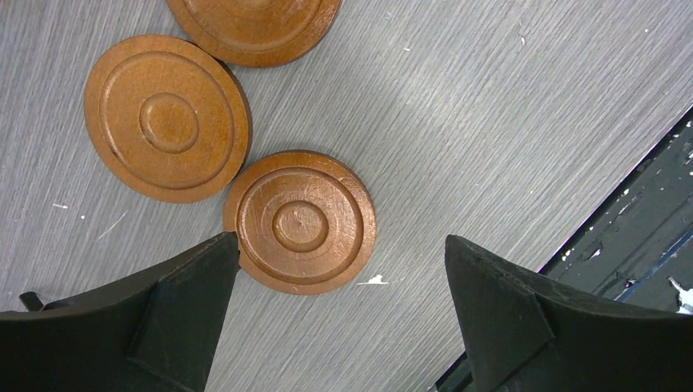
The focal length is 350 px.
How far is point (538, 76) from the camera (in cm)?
22.3
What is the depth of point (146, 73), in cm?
22.4
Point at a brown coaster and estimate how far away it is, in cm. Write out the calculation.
Position in the image: (167, 113)
Edges: (103, 55), (229, 181)
Size in pixels = sqrt((229 - 103)^2 + (181 - 55)^2) = 178 px
Physical size ≈ 10.9 cm
Distance = focal length * physical size / size in pixels = 350 * 10.9 / 178 = 21.4 cm
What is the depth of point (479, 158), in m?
0.241
